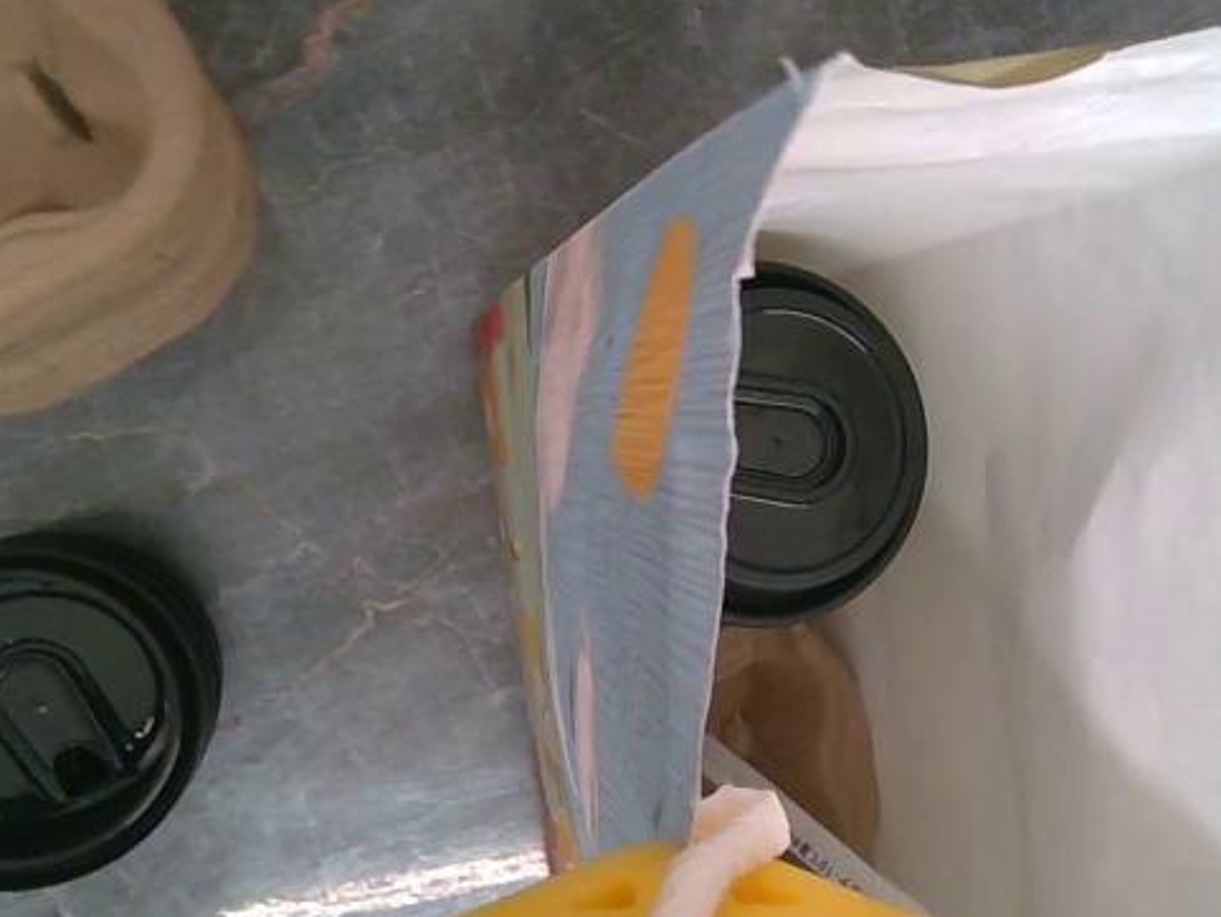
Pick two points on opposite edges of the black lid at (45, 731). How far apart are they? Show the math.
Real size: about 9.3 cm
Endpoints: (45, 533), (45, 885)
Size in the image = 885 - 533 = 352 px
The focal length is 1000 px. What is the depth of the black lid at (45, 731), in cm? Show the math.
Depth = focal length * real size / size in the image = 1000 * 9.3 / 352 = 26.4 cm
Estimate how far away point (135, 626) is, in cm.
26.8
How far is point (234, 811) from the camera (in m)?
0.328
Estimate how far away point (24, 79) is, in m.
0.227
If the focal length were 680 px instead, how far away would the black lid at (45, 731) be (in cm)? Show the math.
Depth = focal length * real size / size in the image = 680 * 9.3 / 352 = 18.0 cm
